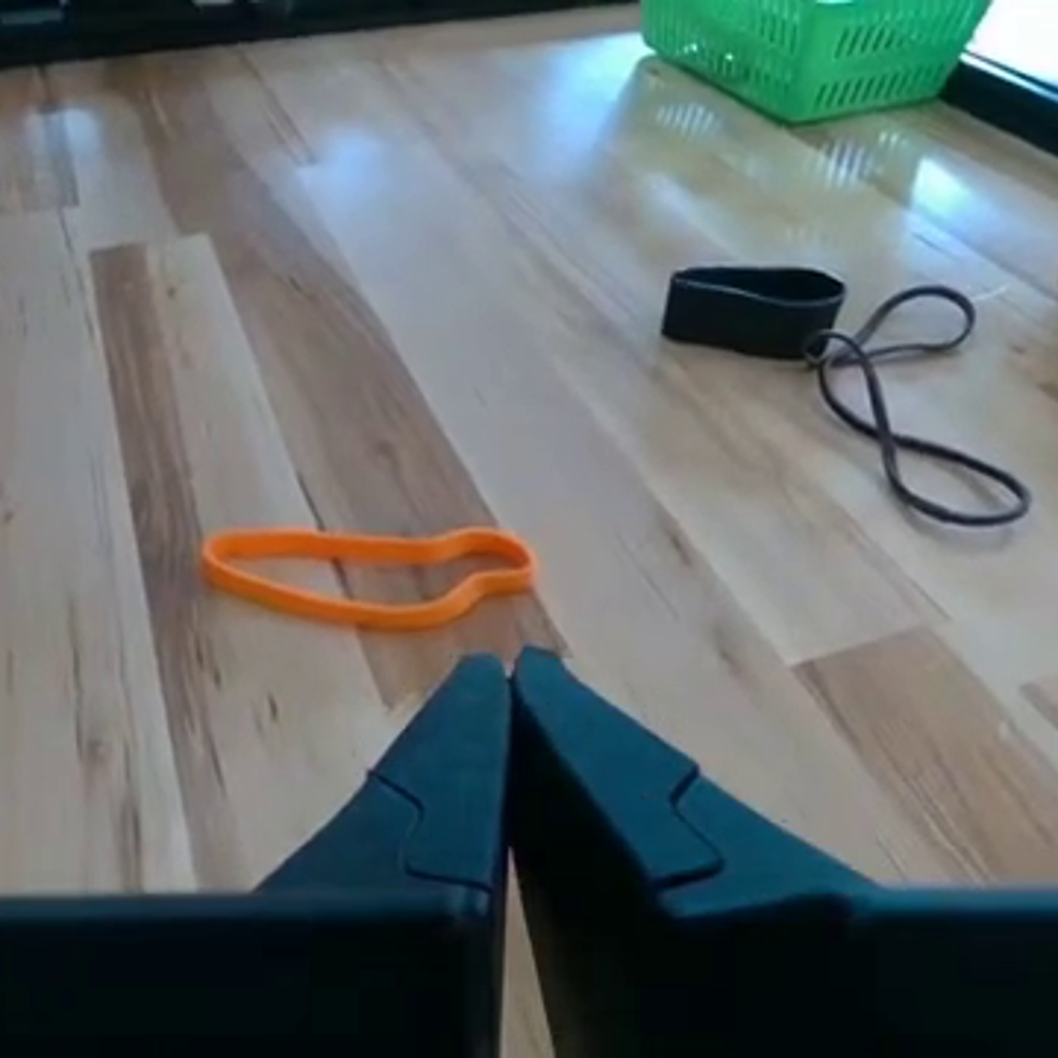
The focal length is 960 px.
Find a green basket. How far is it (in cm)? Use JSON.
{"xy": [821, 60], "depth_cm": 41.0}
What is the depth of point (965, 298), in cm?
31.1
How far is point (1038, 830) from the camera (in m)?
0.182
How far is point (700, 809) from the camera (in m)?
0.068
